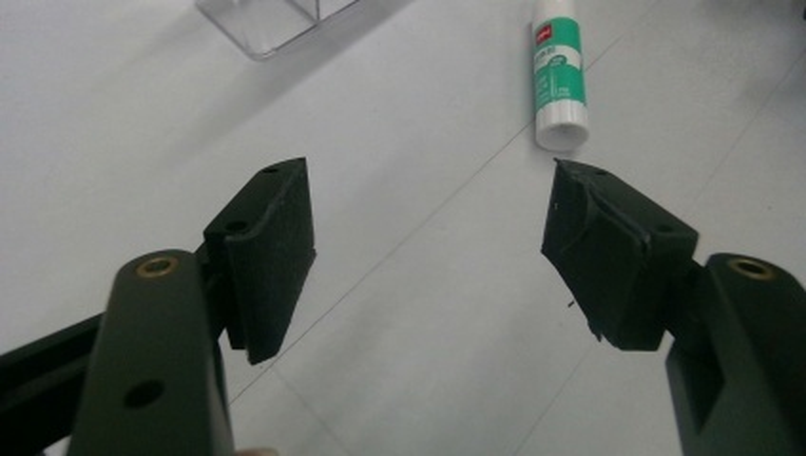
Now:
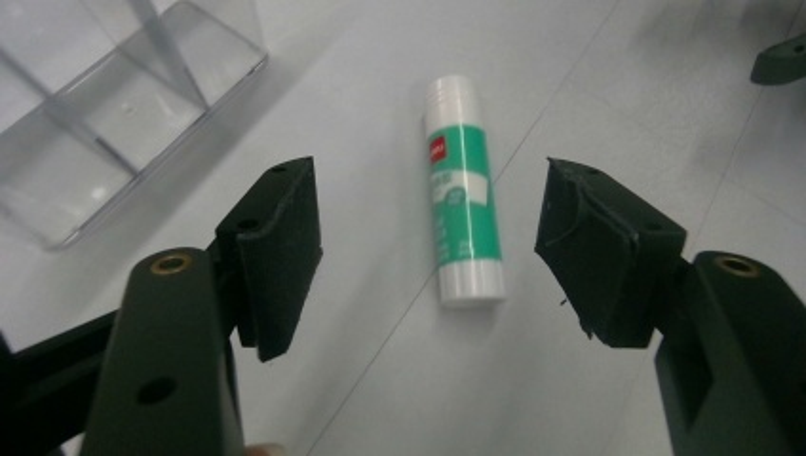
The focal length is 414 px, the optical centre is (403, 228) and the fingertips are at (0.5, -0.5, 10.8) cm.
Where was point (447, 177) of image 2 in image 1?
[551, 50]
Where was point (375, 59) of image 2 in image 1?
out of view
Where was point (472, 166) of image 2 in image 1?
[571, 44]
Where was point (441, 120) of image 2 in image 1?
[547, 14]
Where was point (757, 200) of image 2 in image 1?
[790, 127]
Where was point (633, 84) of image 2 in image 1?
[695, 31]
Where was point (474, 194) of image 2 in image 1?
[572, 60]
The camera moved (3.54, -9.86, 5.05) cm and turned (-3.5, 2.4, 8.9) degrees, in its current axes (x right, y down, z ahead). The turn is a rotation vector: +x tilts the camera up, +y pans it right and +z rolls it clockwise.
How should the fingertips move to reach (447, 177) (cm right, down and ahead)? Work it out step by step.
Same point in image 1: (551, 50)
Lens distortion: small
With the camera's turn undone = (551, 50) rotated by (3.5, -2.4, -8.9) degrees = (504, 2)
Disparity in y = 2 - 177 = -175 px
Pixels from centre = 2 - 228 = -226 px
Depth = (focal length · move down - pixels from centre · move ahead) / disparity = (414 · (-9.86) - (-226) · 5.05) / (-175) = (-4082.04 - (-1141.3)) / (-175) = -2940.74 / (-175) = 16.8 cm
Right of the camera = (x - centre x) · depth / focal length = (447 - 403) · 16.8 / 414 = 1.8 cm
Down from the camera = (y - centre y) · depth / focal length = (177 - 228) · 16.8 / 414 = -2.1 cm
Offset = (right, down, depth) - fingertips = (1.8, -2.1, 16.8) - (0.5, -0.5, 10.8) = (1.3, -1.6, 6.0) cm
Is that point where the fingertips would close? no
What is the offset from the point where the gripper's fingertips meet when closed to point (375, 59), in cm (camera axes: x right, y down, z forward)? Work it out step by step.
Same point in image 1: out of view, so can't triangulate
Depth by eye ≈ 20.5 cm
Right of the camera = (x - centre x) · depth / focal length = (375 - 403) · 20.5 / 414 = -1.4 cm
Down from the camera = (y - centre y) · depth / focal length = (59 - 228) · 20.5 / 414 = -8.4 cm
Offset = (right, down, depth) - fingertips = (-1.4, -8.4, 20.5) - (0.5, -0.5, 10.8) = (-1.9, -7.9, 9.7) cm
Is that point where the fingertips would close? no
